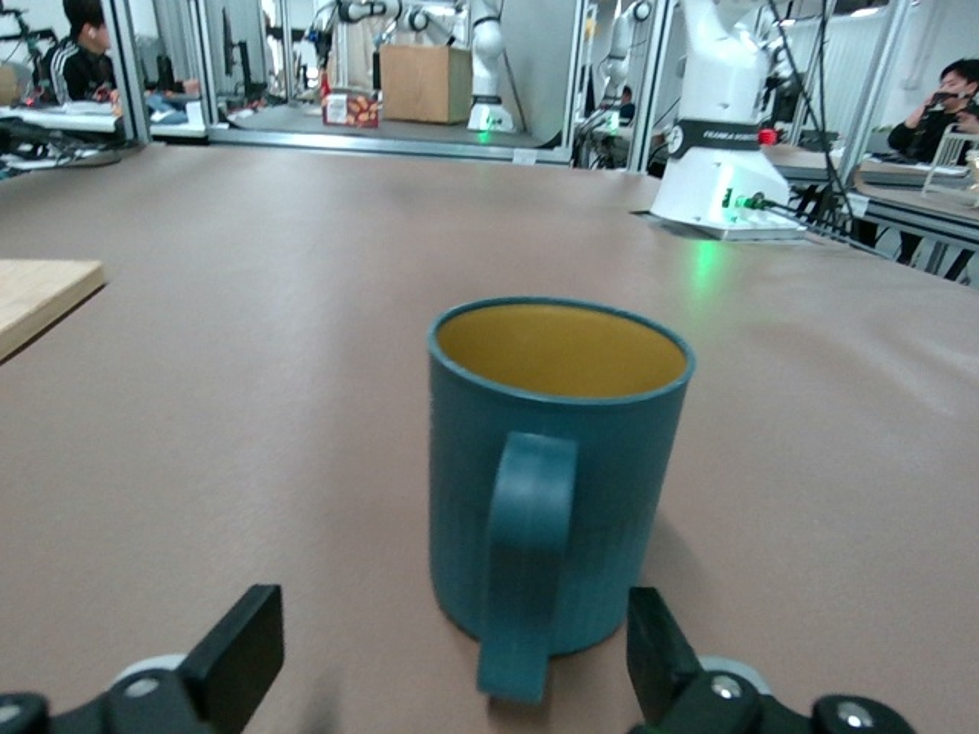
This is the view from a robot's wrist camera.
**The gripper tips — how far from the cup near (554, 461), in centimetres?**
~5.3 cm

